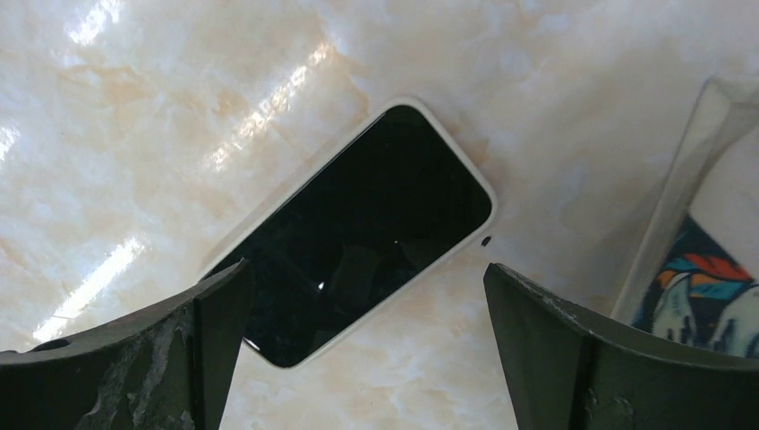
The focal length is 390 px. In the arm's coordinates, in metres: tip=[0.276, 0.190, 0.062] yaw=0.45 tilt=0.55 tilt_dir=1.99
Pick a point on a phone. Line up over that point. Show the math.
Phone: at (396, 202)
Where the gripper would land: (369, 231)
Error right in the picture ≈ 0.013 m
Error up in the picture ≈ 0.016 m
Picture right, in the arm's axes = (cos(yaw), sin(yaw)) = (cos(0.45), sin(0.45)) = (0.900, 0.435)
Picture up, in the arm's axes = (-sin(yaw), cos(yaw)) = (-0.435, 0.900)
Move = error right × picture right + error up × picture up = 0.013 × (0.900, 0.435) + 0.016 × (-0.435, 0.900) = (0.005, 0.020) m
Target = tip + move = (0.276, 0.190) + (0.005, 0.020) = (0.281, 0.210) m
Length of the move = √(0.005² + 0.020²) = 0.021 m
Lined up before the move (within 0.02 m)? 0.021 ≥ 0.02, so no
